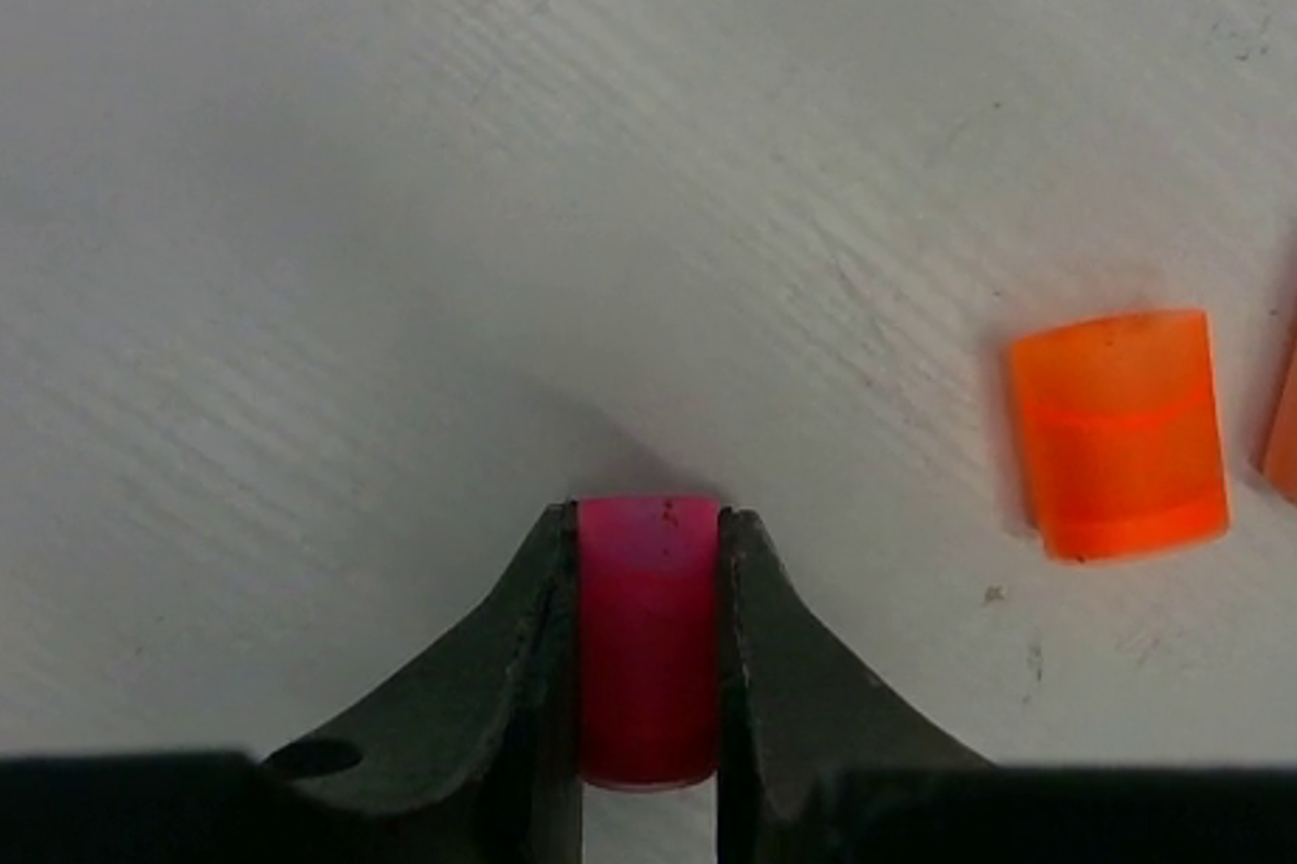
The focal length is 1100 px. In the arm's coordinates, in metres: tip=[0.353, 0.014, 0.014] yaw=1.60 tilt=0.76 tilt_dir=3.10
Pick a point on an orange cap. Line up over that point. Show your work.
Orange cap: pixel (1118, 429)
Spot straight below the gripper: (677, 535)
Gap right in the picture ≈ 0.057 m
Gap up in the picture ≈ 0.015 m
Picture right, in the arm's axes = (cos(yaw), sin(yaw)) = (cos(1.60), sin(1.60)) = (-0.029, 1.000)
Picture up, in the arm's axes = (-sin(yaw), cos(yaw)) = (-1.000, -0.029)
Move = gap right × picture right + gap up × picture up = 0.057 × (-0.029, 1.000) + 0.015 × (-1.000, -0.029) = (-0.017, 0.057) m
Goal = tip + move = (0.353, 0.014) + (-0.017, 0.057) = (0.336, 0.071) m
Length of the move = √((-0.017)² + 0.057²) = 0.059 m
Lined up already (within 0.02 m)? 0.059 ≥ 0.02, so no
